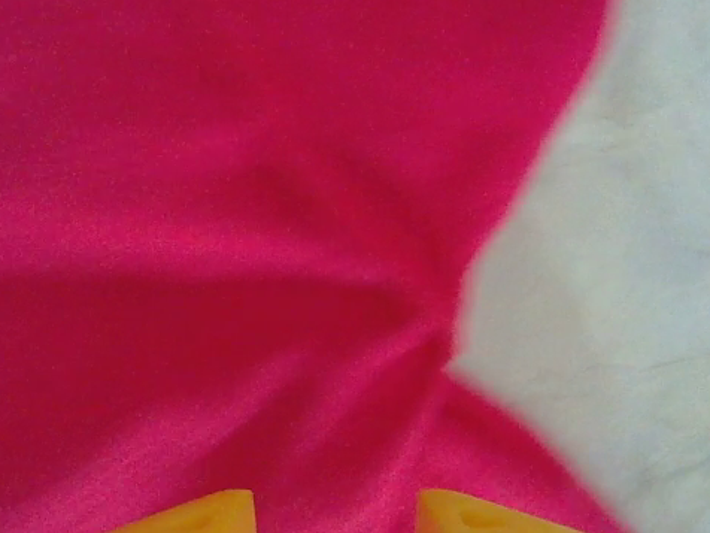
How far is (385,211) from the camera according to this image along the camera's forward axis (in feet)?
0.457

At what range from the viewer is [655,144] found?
0.531 feet

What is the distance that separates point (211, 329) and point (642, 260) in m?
0.121

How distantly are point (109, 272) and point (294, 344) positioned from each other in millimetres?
44

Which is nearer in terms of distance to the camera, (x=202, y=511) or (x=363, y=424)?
(x=202, y=511)

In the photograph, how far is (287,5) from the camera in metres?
0.123

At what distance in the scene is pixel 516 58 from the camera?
0.144m

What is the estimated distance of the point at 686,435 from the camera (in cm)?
19.0

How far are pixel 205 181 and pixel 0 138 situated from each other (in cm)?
3.9

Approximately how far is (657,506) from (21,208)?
205mm

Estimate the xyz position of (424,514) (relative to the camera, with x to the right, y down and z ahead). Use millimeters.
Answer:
(10, 37, 86)

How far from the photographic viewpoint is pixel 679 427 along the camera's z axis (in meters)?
0.188

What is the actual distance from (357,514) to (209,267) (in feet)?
0.242

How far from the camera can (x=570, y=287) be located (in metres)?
0.162

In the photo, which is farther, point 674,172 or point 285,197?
point 674,172

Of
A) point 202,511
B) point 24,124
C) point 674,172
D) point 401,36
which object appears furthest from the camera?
point 674,172

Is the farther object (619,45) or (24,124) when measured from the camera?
(619,45)

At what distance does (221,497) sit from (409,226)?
8.0 cm

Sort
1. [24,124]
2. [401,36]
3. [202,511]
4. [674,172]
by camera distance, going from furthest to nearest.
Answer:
[674,172]
[401,36]
[24,124]
[202,511]

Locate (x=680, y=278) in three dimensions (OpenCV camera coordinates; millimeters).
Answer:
(96, 4, 175)

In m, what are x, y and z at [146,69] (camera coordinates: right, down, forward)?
(-0.041, -0.039, 0.117)

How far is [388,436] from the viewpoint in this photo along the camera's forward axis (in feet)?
0.488

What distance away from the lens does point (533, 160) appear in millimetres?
150
